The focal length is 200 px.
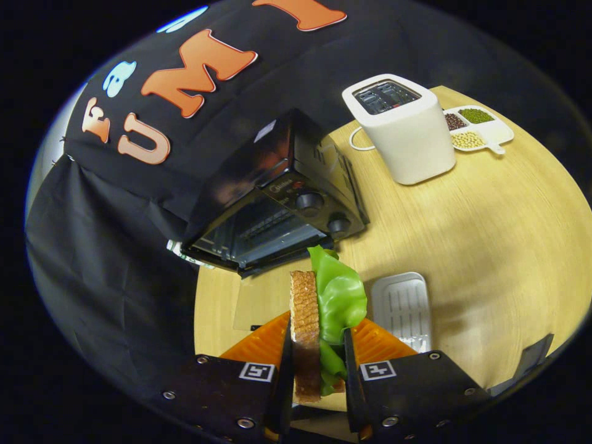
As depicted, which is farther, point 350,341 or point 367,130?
point 367,130

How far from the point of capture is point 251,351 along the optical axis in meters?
0.081

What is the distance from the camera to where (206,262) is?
39.3cm

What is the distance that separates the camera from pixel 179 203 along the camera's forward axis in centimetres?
98.3

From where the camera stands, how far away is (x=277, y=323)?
0.114 metres

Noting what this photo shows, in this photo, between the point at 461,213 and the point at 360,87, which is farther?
the point at 360,87

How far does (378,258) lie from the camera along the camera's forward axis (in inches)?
10.90

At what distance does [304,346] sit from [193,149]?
2.712 feet

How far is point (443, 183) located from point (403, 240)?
128 millimetres

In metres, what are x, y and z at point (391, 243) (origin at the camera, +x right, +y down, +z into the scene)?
(0.141, 0.036, 0.275)

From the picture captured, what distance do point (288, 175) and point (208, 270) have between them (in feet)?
1.939

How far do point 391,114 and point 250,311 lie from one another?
500 mm

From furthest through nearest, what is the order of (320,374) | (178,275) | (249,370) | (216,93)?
(178,275) → (216,93) → (320,374) → (249,370)

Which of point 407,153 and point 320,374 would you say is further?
point 407,153

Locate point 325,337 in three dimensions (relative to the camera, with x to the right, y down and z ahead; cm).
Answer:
(1.5, 7.6, 9.9)

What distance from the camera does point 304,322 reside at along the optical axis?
0.343 feet

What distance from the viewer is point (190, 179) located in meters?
0.841

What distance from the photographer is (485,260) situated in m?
0.165

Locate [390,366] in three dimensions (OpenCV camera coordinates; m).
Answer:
(0.036, 0.068, 0.055)

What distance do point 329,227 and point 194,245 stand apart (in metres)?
0.273

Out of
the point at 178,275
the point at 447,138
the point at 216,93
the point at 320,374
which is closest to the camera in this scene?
the point at 320,374

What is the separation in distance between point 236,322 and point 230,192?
37.8 cm

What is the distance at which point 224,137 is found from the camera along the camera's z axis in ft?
2.097
